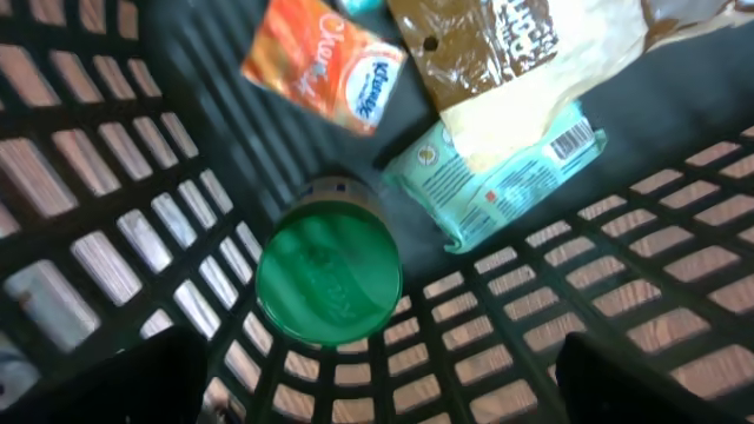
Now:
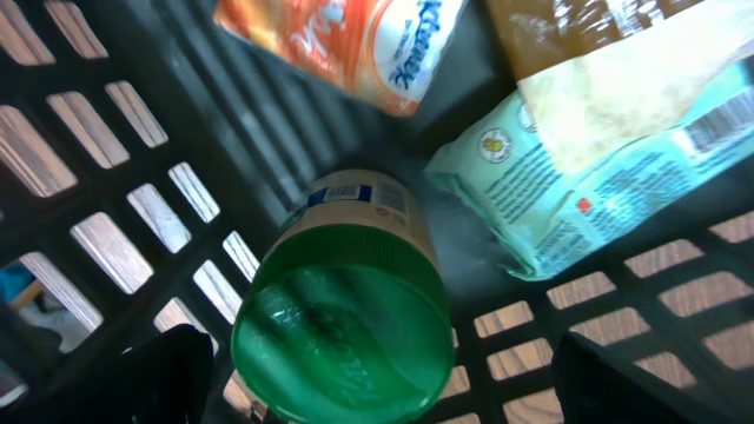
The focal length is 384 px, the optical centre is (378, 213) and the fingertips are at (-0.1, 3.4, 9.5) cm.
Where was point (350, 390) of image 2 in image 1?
[334, 310]
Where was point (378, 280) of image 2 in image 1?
[353, 224]
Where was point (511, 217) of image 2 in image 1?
[441, 202]
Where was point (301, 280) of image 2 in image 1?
[305, 225]
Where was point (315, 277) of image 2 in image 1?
[314, 222]
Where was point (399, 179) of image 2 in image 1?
[364, 183]
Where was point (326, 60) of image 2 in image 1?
[314, 98]
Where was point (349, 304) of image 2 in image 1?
[334, 244]
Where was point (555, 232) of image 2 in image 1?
[472, 214]
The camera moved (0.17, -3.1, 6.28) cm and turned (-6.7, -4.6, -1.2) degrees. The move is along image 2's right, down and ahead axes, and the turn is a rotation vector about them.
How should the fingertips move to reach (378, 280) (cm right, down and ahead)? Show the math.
In image 1: (353, 224)
Lens distortion: small
Without the rotation = (353, 224) rotated by (6.7, 4.6, 1.2) degrees = (384, 179)
Parallax in y = 179 - 280 = -101 px
Pixels from centre = 179 - 213 = -34 px
Depth = (focal length · move down - pixels from centre · move ahead) / parallax = (384 · (-3.1) - (-34) · 6.28) / (-101) = (-1190.4 - (-213.52)) / (-101) = -976.88 / (-101) = 9.7 cm
Right of the camera = (x - centre x) · depth / focal length = (378 - 378) · 9.7 / 384 = 0.0 cm
Down from the camera = (y - centre y) · depth / focal length = (280 - 213) · 9.7 / 384 = 1.7 cm
From the fingertips = (right, down, depth) - fingertips = (0.0, 1.7, 9.7) - (-0.1, 3.4, 9.5) = (0.1, -1.7, 0.2) cm
If I closed now, would that point be between the fingertips? maybe
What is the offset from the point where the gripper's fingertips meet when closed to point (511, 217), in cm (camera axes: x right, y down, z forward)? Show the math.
In image 1: (441, 202)
Lens distortion: small
Without the rotation = (441, 202) rotated by (6.7, 4.6, 1.2) degrees = (475, 158)
Parallax in y = 158 - 217 = -59 px
Pixels from centre = 158 - 213 = -55 px
Depth = (focal length · move down - pixels from centre · move ahead) / parallax = (384 · (-3.1) - (-55) · 6.28) / (-59) = (-1190.4 - (-345.4)) / (-59) = -845 / (-59) = 14.3 cm
Right of the camera = (x - centre x) · depth / focal length = (511 - 378) · 14.3 / 384 = 5.0 cm
Down from the camera = (y - centre y) · depth / focal length = (217 - 213) · 14.3 / 384 = 0.1 cm
From the fingertips = (right, down, depth) - fingertips = (5.0, 0.1, 14.3) - (-0.1, 3.4, 9.5) = (5.1, -3.3, 4.8) cm
If I closed now, would that point be between the fingertips? no
